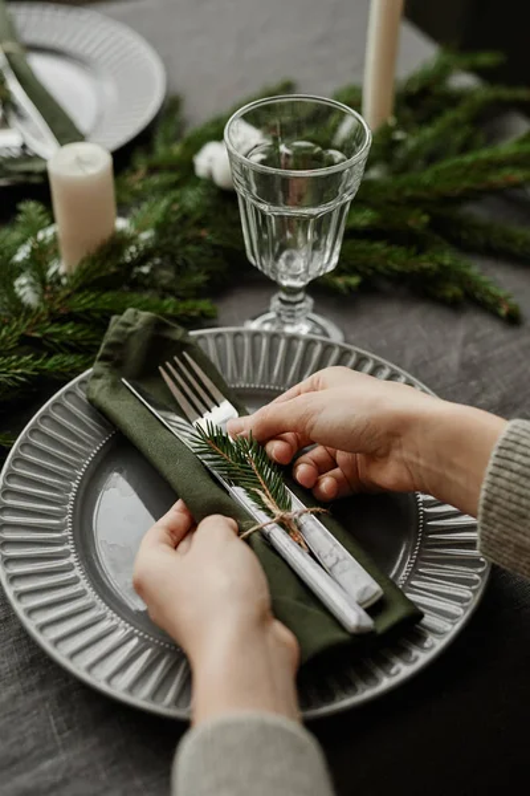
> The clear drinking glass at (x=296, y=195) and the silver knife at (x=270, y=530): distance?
0.215 meters.
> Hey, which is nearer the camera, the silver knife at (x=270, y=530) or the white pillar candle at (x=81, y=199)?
The silver knife.
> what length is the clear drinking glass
0.149 meters.
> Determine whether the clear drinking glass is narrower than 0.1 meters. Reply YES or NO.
YES.
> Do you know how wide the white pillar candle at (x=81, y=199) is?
0.041 meters.
